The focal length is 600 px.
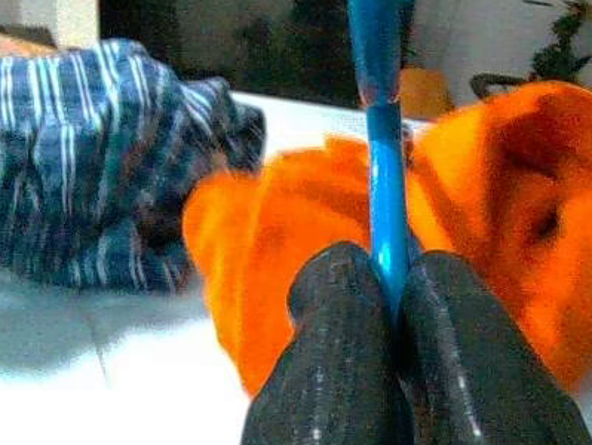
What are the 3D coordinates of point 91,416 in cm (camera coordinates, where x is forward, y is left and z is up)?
(24.9, 8.4, -8.0)

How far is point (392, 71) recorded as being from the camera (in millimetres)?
98

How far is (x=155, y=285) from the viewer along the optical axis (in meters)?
0.327

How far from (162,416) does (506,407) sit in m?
0.218

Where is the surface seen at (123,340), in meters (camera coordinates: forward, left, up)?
(0.294, 0.083, -0.057)

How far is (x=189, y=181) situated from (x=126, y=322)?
8.5 cm

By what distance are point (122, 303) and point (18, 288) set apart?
5.6cm

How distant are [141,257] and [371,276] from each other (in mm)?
250

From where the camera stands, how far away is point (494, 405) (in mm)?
59

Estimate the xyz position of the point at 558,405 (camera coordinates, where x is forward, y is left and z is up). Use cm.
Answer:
(6.1, -2.8, -1.9)

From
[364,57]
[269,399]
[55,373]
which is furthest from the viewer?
[55,373]

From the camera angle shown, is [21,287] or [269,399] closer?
[269,399]

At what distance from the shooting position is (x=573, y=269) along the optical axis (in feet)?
0.710

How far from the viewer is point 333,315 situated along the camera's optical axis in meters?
0.072

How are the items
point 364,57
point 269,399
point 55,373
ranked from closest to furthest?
point 269,399, point 364,57, point 55,373

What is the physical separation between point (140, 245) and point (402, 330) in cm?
25.4

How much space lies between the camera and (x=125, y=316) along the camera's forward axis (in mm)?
312

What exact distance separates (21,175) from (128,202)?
0.050 meters

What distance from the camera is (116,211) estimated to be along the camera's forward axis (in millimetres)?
319

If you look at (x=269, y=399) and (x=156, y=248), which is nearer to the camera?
(x=269, y=399)

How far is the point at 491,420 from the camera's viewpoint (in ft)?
0.189

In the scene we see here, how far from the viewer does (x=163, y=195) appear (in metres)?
0.332

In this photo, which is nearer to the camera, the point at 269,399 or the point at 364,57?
the point at 269,399
